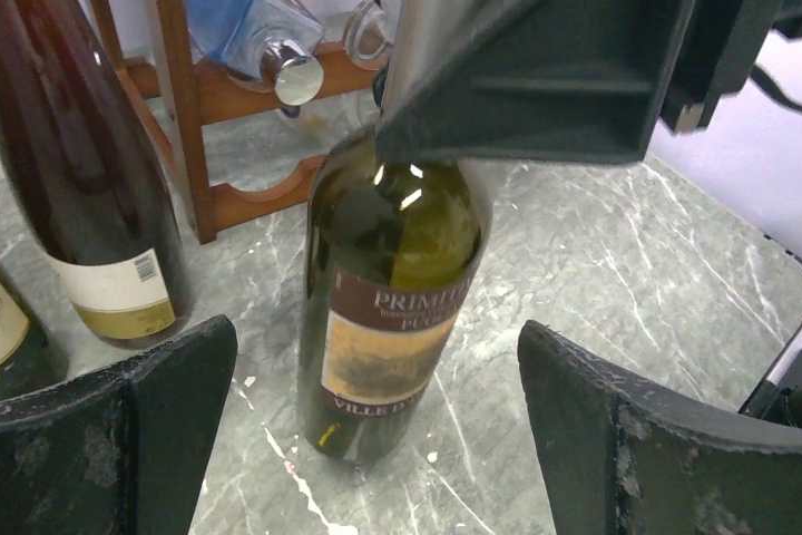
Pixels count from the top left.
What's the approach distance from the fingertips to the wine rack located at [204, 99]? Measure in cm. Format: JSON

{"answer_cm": 21.0}

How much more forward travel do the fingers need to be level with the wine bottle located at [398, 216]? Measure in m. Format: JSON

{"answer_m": 0.036}

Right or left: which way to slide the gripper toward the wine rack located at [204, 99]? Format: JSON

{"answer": "left"}

